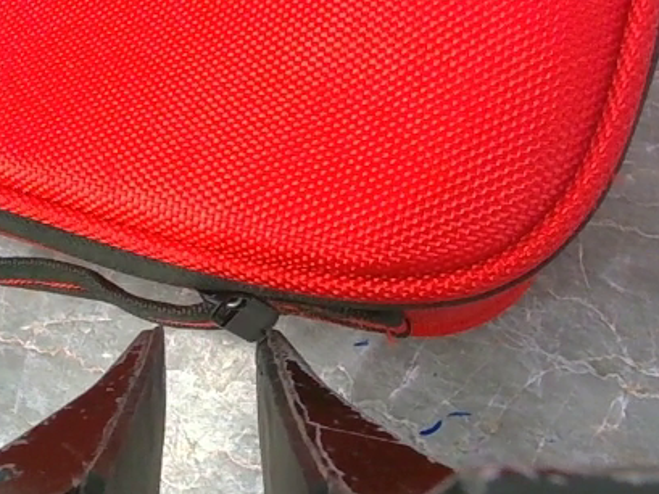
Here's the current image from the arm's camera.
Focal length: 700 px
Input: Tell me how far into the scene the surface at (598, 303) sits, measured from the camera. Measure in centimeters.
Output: Its depth is about 21 centimeters.
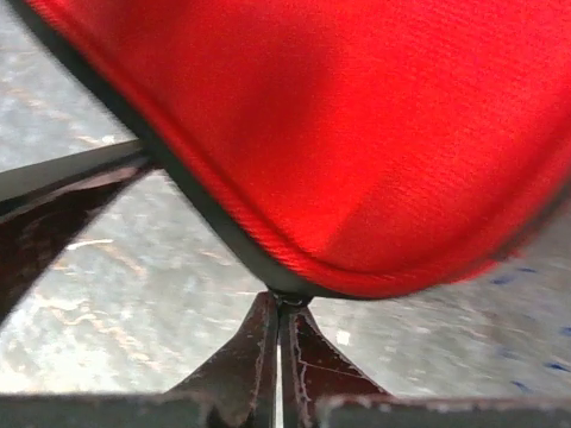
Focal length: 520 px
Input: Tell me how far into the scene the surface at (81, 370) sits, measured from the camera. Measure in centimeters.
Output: Its depth is about 28 centimeters.
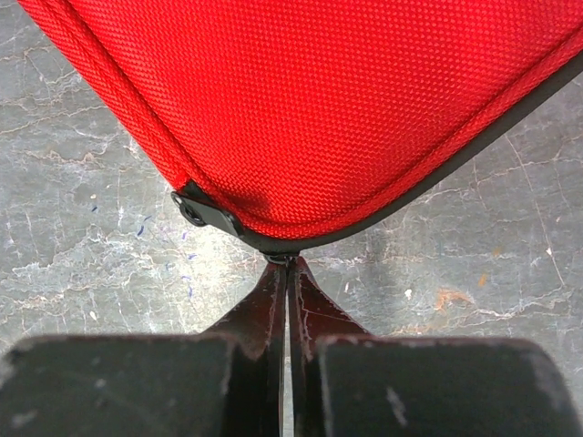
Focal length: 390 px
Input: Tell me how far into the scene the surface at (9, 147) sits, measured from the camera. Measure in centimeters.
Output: Its depth is about 24 centimeters.
